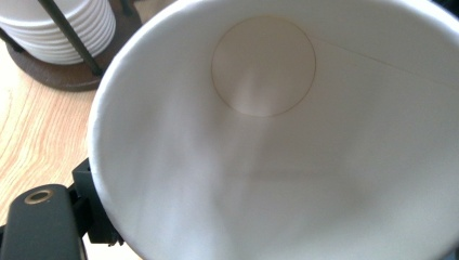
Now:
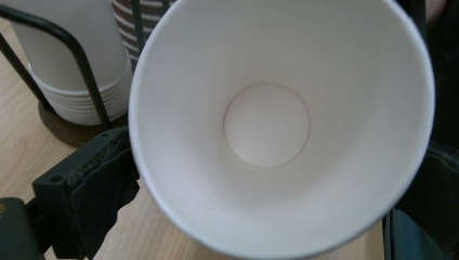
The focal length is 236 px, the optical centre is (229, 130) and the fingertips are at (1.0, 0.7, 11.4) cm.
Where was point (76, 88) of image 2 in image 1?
[37, 16]
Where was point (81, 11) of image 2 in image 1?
out of view
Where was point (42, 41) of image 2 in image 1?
out of view
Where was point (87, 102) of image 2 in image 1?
[56, 34]
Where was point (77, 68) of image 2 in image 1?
out of view
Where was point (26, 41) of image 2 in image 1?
out of view
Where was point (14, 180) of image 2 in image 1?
[10, 132]
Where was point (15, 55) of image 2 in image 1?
out of view
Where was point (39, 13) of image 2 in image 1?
out of view
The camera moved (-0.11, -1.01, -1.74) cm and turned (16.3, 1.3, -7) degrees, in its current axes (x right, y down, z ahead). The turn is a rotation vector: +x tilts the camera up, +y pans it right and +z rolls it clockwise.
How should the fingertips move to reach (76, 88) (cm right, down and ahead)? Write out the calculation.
Match in image 1: (37, 16)
Lens distortion: small
Corrected for the turn = (37, 16) rotated by (-16.3, -1.3, 7) degrees = (58, 69)
Parallax in y = 69 - 88 = -19 px
Pixels from centre = 69 - 130 = -61 px
Depth = (focal length * move down - pixels from centre * move ahead) / parallax = (236 * (-1.01) - (-61) * (-1.74)) / (-19) = (-238.36 - 106.14) / (-19) = -344.5 / (-19) = 18.1 cm
Right of the camera: about -11.9 cm
Down from the camera: about -3.2 cm
Offset = (right, down, depth) - fingertips = (-11.9, -3.2, 18.1) - (1.0, 0.7, 11.4) = (-12.9, -3.9, 6.7) cm
Would the fingertips close on that exact spot? no
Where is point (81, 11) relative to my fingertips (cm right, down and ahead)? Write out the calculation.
Match in image 1: out of view, so can't triangulate
Depth by eye: about 14.2 cm
Right of the camera = (x - centre x) * depth / focal length = (81 - 229) * 14.2 / 236 = -8.9 cm
Down from the camera = (y - centre y) * depth / focal length = (11 - 130) * 14.2 / 236 = -7.2 cm
Offset = (right, down, depth) - fingertips = (-8.9, -7.2, 14.2) - (1.0, 0.7, 11.4) = (-9.9, -7.9, 2.8) cm
Would the fingertips close on that exact spot? no
